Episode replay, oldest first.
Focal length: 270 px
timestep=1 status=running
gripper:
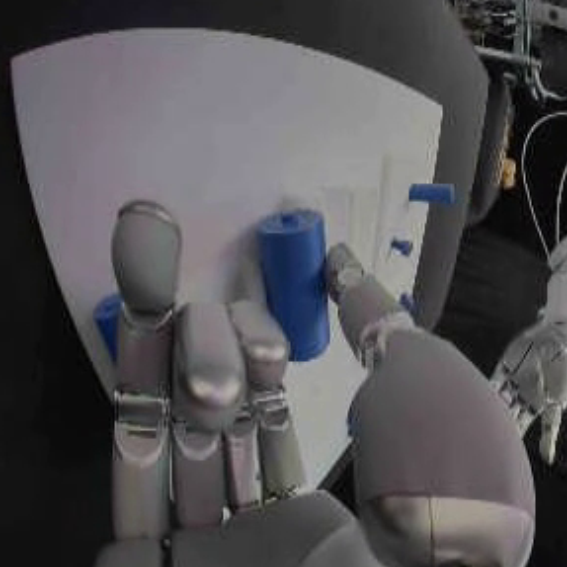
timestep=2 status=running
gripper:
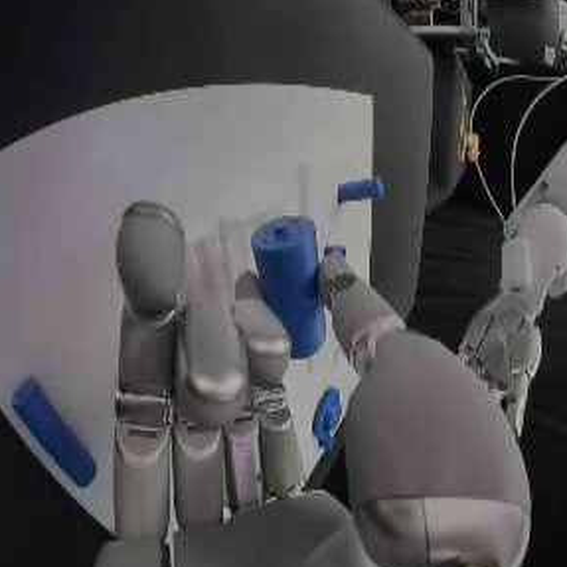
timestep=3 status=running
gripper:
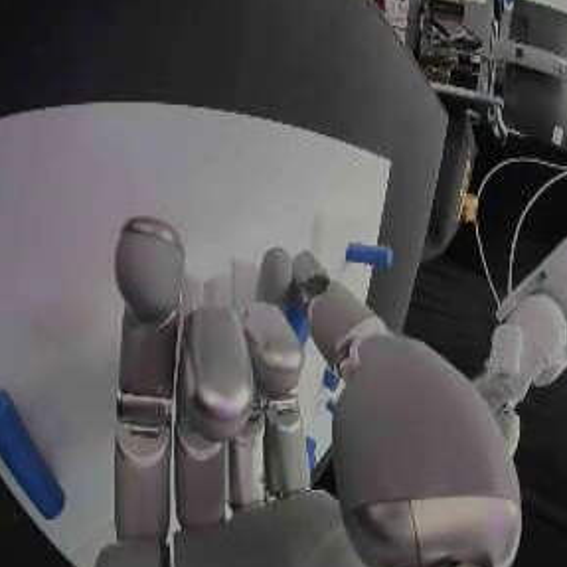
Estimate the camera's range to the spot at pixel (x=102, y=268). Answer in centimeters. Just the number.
9.9
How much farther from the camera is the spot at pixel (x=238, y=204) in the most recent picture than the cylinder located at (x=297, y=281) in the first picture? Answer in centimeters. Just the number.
2.2
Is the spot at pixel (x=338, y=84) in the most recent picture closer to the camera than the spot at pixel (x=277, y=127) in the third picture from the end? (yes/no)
No.
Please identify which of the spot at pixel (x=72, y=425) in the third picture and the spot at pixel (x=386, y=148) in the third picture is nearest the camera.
spot at pixel (x=72, y=425) in the third picture
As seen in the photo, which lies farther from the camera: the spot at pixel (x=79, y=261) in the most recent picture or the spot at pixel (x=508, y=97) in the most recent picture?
spot at pixel (x=508, y=97) in the most recent picture
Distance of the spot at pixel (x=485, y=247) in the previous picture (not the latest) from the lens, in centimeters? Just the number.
172.2
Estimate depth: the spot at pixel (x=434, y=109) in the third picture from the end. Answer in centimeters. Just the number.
26.5
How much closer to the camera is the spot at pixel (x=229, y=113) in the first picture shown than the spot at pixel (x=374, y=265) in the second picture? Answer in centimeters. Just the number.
30.4
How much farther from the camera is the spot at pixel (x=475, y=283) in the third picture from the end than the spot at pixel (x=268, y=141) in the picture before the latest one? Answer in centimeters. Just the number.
136.3
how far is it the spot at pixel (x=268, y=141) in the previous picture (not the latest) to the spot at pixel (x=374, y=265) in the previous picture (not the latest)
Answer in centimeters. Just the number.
28.5
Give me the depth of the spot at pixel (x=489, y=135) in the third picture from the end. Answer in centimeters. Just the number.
103.2
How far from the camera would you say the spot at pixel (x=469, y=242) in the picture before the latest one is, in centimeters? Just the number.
181.5
